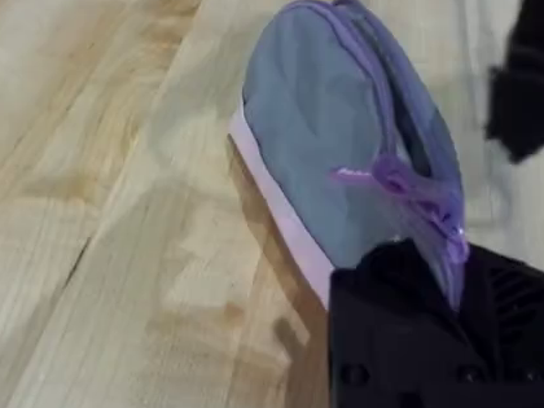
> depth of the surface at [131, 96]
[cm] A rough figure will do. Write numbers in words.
thirty-three centimetres
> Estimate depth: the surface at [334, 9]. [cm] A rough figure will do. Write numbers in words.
twenty-four centimetres
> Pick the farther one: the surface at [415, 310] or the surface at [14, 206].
the surface at [14, 206]
